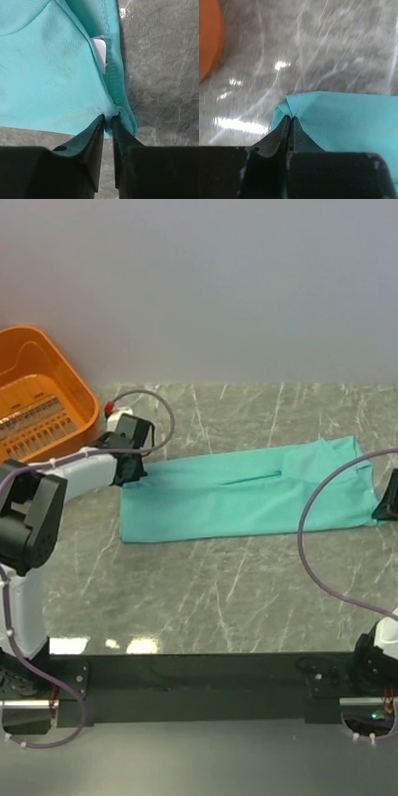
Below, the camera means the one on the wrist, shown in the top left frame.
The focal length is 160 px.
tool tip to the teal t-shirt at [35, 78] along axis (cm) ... 4.3
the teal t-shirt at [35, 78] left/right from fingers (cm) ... left 7.7
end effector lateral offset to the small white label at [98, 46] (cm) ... left 0.6
